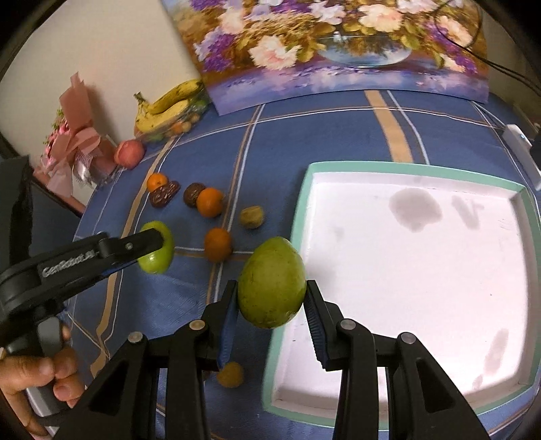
I'm curious how wide the green mango is.
1: 0.035 m
2: 0.024 m
Answer: 1
